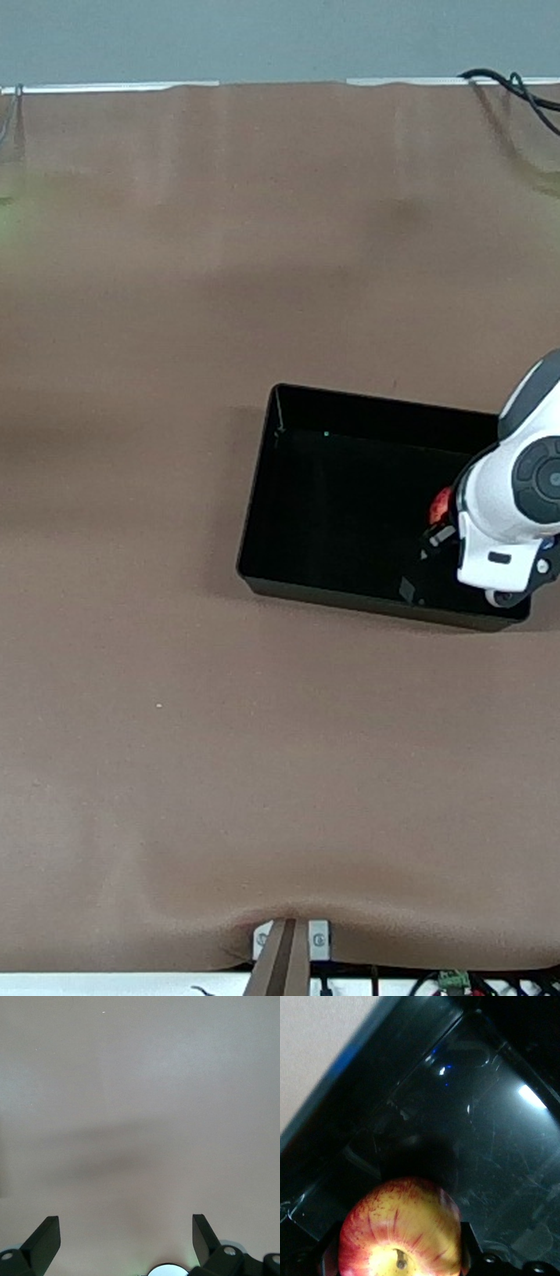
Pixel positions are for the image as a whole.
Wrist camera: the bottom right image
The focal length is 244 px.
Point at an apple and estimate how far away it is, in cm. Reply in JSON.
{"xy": [399, 1241], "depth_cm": 12.1}
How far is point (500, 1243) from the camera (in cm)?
19.5
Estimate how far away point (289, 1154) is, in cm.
16.3
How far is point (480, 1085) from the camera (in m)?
0.154
